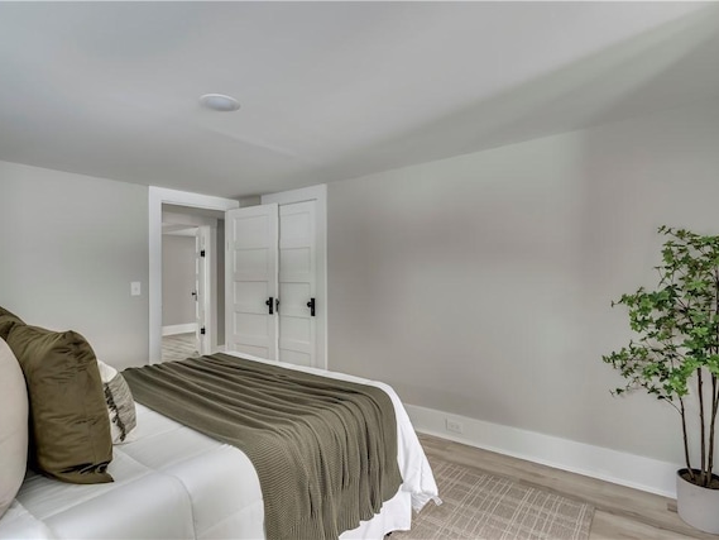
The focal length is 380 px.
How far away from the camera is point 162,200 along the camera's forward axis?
3953 mm

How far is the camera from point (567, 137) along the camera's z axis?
2492 mm

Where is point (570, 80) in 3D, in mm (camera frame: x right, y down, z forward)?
(1017, -912, 1809)

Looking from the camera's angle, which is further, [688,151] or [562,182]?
[562,182]

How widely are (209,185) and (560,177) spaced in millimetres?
3156

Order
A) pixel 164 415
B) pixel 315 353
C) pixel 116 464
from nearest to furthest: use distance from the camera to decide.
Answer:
1. pixel 116 464
2. pixel 164 415
3. pixel 315 353

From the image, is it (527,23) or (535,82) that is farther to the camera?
(535,82)

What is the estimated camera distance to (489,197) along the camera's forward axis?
283cm

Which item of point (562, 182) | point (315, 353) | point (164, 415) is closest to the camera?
point (164, 415)

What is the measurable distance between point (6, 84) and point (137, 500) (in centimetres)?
197

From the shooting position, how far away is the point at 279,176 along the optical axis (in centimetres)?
357

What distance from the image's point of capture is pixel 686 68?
5.63 ft

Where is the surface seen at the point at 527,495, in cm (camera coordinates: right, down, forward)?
(98, 130, 219)

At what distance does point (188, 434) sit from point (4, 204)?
9.26ft

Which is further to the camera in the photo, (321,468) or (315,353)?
(315,353)

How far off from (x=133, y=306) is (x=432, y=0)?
3.73 m

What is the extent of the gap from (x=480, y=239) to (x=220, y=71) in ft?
6.68

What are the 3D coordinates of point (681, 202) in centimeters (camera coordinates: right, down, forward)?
(184, -38, 212)

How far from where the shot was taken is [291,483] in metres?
1.38

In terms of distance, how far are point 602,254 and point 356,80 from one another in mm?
1826

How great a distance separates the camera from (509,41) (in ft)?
4.91

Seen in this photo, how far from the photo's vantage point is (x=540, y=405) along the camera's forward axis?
102 inches

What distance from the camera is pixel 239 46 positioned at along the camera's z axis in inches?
61.0
